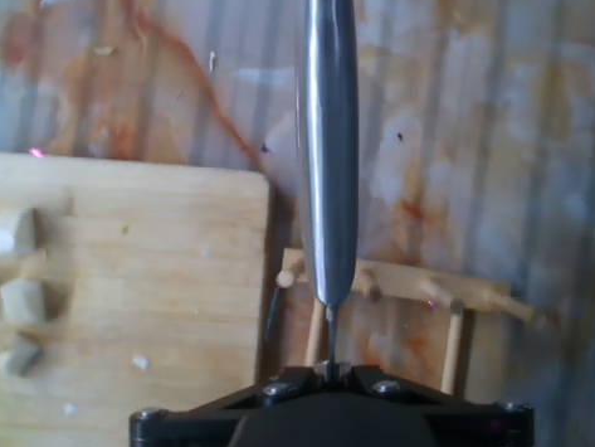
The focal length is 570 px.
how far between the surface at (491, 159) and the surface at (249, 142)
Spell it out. seven inches
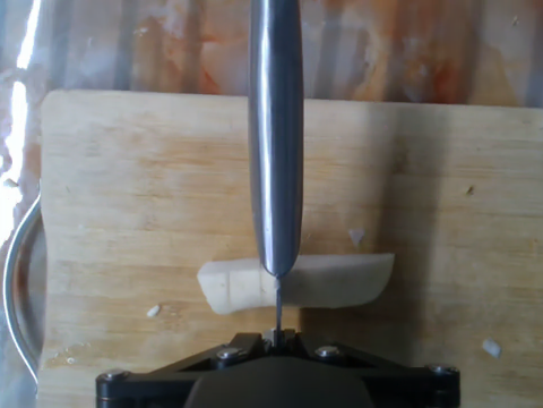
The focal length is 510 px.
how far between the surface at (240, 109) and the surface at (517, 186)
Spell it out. six inches
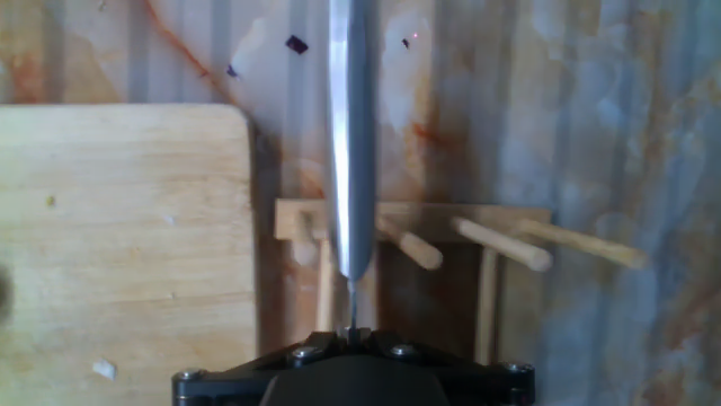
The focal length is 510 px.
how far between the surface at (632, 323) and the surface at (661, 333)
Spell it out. one inch
